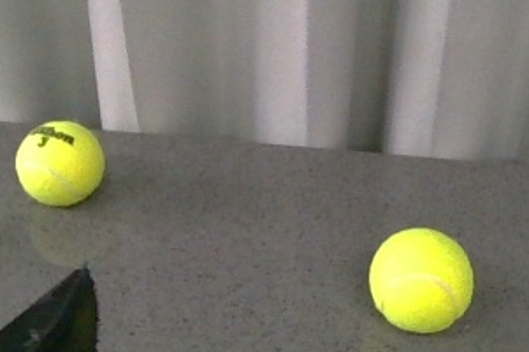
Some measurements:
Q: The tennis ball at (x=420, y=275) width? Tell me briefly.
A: I'd estimate 6.5 cm.
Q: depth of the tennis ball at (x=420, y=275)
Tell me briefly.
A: Close to 44.3 cm.
